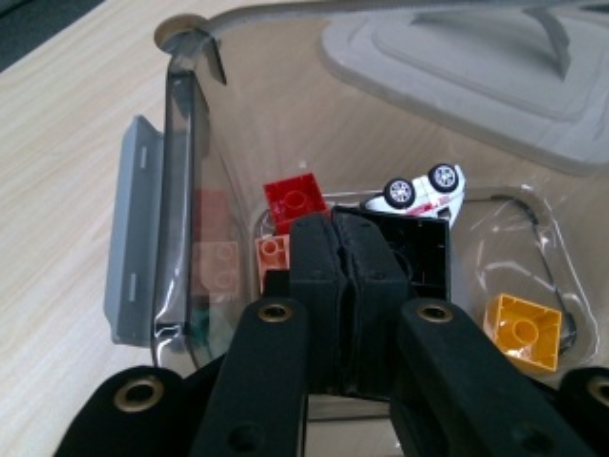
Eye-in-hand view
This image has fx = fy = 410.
Prompt: how far is the toy car at (419,189) from the yellow brick at (524,330) in real life
Answer in inches. Leave out the unit.
Response: 3.7

Prompt: how far is the red brick at (299,198) from the surface at (556,246) in real life
Answer in inches. Leave out the unit.
Response: 6.6

Prompt: how far is the surface at (257,143) from the surface at (463,132) in real life
Answer in inches. Leave out the unit.
Response: 5.9

Prompt: how far is the surface at (35,225) from the surface at (516,248) in real life
Answer in inches. Leave out the unit.
Response: 12.3

Prompt: how far is the surface at (115,65) from the surface at (368,164) in real life
Answer in inches. Leave out the unit.
Response: 8.6

